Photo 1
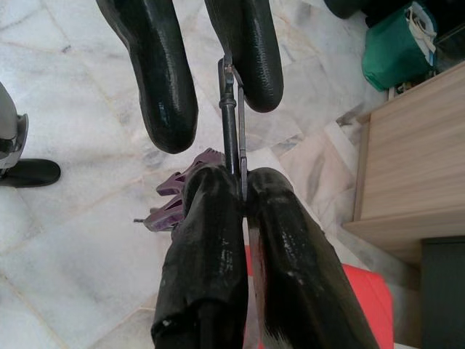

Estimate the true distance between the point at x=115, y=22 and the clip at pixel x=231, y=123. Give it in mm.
48 millimeters.
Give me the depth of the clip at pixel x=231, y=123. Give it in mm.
103 millimeters.
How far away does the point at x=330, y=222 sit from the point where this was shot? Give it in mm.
1132 millimeters.
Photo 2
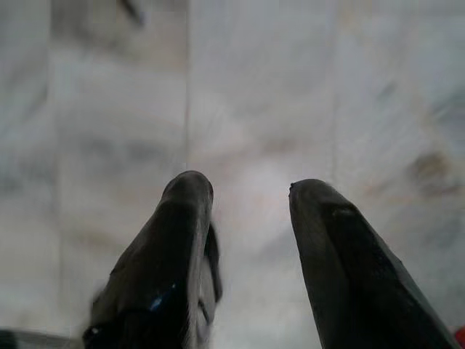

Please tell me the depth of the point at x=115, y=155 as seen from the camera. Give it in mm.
660 millimeters.
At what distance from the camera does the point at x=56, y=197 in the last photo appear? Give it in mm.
663 millimeters.
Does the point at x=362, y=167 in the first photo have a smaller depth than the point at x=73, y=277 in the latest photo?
No.
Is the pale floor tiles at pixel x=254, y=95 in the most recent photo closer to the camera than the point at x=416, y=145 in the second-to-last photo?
Yes.
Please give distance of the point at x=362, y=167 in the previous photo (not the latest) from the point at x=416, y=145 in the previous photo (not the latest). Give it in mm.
224 millimeters.
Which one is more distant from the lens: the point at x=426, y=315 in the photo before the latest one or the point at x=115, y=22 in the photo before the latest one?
The point at x=426, y=315 in the photo before the latest one.
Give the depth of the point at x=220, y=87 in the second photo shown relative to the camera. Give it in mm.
648 millimeters.
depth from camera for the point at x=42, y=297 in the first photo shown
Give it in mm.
661 millimeters.
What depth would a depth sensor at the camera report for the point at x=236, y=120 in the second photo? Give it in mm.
651 millimeters.
